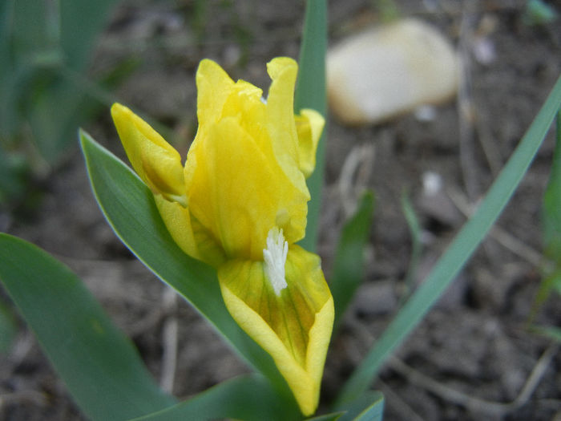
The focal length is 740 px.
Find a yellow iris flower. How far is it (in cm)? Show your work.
Pixel: (248, 212)
Edges: (200, 62), (313, 411)
Size in pixels = sqrt((313 - 200)^2 + (411 - 62)^2) = 367 px
Actual size: about 6.3 cm
Distance from the camera = focal length * actual size / size in pixels = 740 * 6.3 / 367 = 12.7 cm
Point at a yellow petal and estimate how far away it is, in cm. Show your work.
Pixel: (285, 317)
Edges: (258, 261), (316, 407)
Size in pixels = sqrt((316 - 258)^2 + (407 - 261)^2) = 157 px
Actual size: about 2.7 cm
Distance from the camera = focal length * actual size / size in pixels = 740 * 2.7 / 157 = 12.7 cm
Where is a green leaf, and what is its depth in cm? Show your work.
Pixel: (164, 251)
Edges: (80, 131), (292, 405)
Size in pixels = sqrt((292 - 80)^2 + (405 - 131)^2) = 346 px
Actual size: about 6.0 cm
Distance from the camera = focal length * actual size / size in pixels = 740 * 6.0 / 346 = 12.8 cm
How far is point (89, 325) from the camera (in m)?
0.148
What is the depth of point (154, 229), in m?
0.129
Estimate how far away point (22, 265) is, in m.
0.133
